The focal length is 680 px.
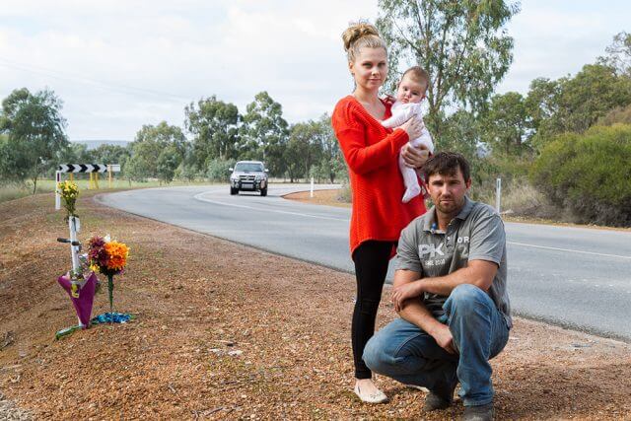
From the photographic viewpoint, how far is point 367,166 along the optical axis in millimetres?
3506

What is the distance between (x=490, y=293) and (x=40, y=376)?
3.20m

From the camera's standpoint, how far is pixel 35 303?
7.35 meters

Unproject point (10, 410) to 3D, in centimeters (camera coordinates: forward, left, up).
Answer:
(424, 191, -126)

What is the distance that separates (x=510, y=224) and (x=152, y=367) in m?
15.0

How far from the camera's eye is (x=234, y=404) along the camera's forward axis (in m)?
3.84

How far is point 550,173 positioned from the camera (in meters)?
21.5

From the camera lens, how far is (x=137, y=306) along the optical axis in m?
6.31

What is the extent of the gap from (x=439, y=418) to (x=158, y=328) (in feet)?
8.99

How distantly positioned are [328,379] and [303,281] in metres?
3.79

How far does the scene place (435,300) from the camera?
3.57 m

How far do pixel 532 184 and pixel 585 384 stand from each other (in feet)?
63.2

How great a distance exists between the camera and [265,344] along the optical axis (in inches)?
199

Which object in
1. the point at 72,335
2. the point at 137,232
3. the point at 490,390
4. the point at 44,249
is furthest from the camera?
the point at 137,232

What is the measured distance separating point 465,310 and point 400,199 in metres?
0.73

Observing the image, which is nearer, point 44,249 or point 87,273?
point 87,273

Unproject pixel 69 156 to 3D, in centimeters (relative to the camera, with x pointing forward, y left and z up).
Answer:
(4288, 1561, 344)

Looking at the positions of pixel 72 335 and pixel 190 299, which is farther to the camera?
pixel 190 299

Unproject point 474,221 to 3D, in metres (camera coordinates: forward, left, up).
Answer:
(3.43, -0.81, -0.06)

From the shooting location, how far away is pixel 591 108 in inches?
1766

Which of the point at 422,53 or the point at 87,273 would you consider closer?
the point at 87,273

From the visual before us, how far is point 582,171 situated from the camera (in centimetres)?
2041

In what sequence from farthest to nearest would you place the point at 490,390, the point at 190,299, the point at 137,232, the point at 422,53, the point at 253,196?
the point at 253,196, the point at 422,53, the point at 137,232, the point at 190,299, the point at 490,390
